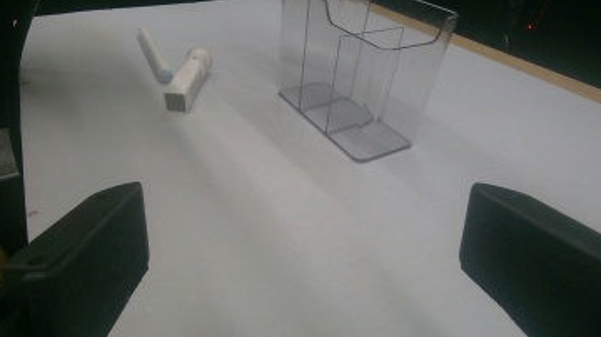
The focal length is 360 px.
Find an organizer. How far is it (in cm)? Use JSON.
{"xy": [358, 107], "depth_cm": 25.2}
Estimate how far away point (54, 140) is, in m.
0.277
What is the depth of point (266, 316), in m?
0.175
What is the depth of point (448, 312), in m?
0.180
